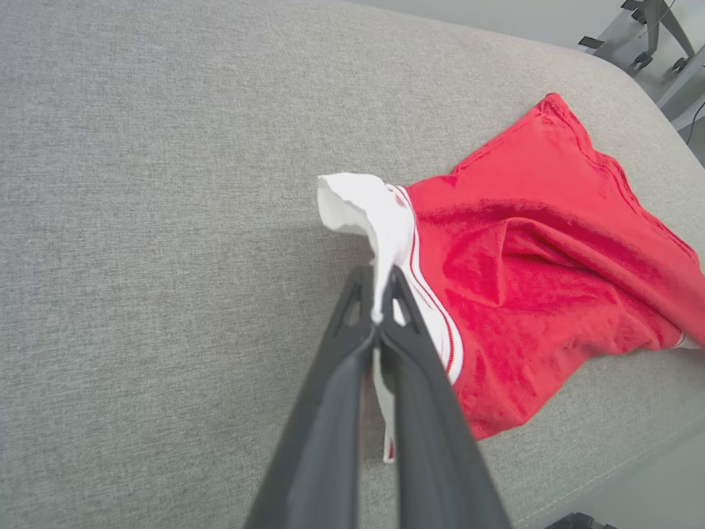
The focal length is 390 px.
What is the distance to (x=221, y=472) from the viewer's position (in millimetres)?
188

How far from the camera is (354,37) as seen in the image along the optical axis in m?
0.354

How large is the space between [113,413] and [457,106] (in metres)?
0.346

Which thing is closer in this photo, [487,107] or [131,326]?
[131,326]

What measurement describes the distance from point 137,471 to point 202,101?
221 mm

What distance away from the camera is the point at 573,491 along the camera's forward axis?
0.261 m

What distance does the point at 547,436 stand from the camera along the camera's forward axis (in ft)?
0.855

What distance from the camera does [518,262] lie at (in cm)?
28.1

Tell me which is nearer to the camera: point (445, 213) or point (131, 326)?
point (131, 326)

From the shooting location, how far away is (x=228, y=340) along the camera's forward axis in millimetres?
207

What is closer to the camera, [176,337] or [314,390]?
[314,390]

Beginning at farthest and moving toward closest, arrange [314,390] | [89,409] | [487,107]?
[487,107] → [89,409] → [314,390]

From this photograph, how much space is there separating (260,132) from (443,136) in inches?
6.12

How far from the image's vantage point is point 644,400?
305 mm

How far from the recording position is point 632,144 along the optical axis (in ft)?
1.478

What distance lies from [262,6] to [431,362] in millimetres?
372

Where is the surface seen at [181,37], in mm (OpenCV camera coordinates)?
(-127, -169, 280)

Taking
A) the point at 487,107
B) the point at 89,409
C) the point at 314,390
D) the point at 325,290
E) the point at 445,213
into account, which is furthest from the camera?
the point at 487,107

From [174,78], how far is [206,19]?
7.8 centimetres

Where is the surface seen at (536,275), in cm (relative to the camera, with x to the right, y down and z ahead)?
(13.4, 0.8, 27.9)

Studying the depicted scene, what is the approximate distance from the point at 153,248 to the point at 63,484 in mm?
114

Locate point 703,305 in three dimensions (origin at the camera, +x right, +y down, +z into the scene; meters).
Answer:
(0.284, 0.034, 0.299)

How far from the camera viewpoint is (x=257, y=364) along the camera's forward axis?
0.682 feet
